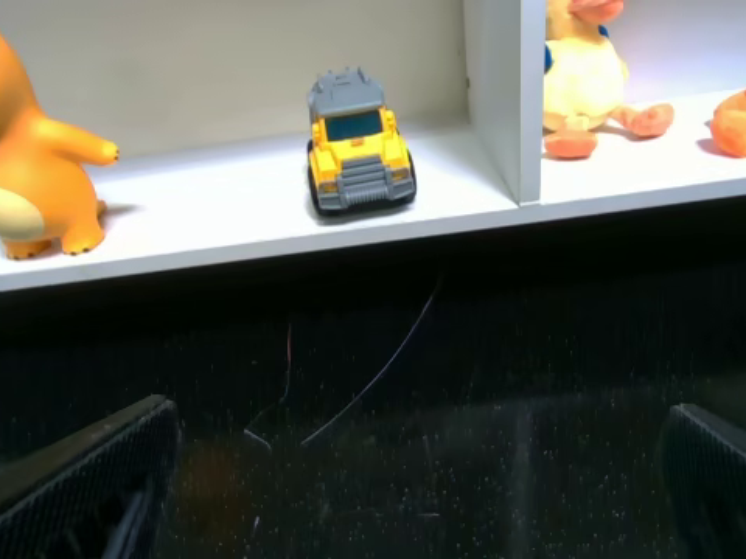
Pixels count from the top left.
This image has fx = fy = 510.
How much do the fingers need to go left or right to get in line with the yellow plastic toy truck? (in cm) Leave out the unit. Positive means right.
-2.8
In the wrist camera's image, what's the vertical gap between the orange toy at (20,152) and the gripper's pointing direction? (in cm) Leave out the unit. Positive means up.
+1.3
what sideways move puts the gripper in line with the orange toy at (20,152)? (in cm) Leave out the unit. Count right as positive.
-22.2
